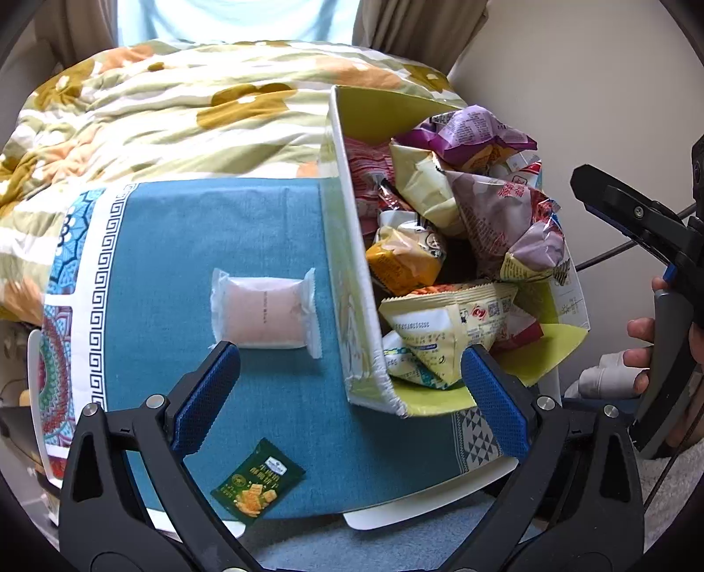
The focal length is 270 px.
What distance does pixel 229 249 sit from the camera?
288 millimetres

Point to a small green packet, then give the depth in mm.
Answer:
(258, 484), 197 mm

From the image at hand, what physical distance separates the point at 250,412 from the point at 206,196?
0.263 m

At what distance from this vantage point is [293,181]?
0.351m

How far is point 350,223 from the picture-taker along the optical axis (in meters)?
0.178

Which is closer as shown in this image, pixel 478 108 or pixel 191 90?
pixel 478 108

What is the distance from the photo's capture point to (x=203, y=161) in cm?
51.0

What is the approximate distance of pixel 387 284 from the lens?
0.810 ft

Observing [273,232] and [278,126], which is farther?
[278,126]

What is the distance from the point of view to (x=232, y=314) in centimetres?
23.8

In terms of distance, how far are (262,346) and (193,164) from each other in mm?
490

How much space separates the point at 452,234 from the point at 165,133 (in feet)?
2.402

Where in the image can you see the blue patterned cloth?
[175, 246]

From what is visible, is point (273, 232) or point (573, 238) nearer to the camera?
point (273, 232)

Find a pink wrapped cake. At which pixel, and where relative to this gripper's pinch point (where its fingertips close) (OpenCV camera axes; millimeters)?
(263, 308), offset (-84, 0, 114)

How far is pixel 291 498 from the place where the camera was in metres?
0.198

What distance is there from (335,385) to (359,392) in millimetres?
64

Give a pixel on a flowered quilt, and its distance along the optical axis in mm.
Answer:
[175,110], 566 mm

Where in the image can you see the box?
[352, 263]

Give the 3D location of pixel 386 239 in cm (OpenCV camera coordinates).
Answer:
(3.2, -3.0, 25.5)

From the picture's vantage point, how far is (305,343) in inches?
9.88

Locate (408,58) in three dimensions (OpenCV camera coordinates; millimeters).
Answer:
(294, -1119, 1087)
